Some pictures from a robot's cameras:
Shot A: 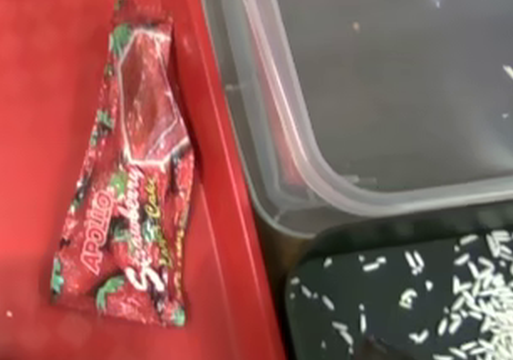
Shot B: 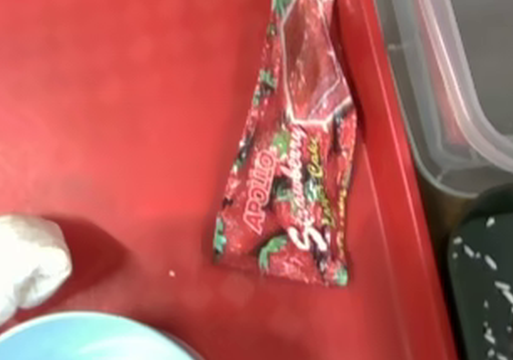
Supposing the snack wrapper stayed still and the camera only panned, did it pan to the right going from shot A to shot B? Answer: No.
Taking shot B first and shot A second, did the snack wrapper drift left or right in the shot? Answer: Left.
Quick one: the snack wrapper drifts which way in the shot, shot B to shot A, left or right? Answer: Left.
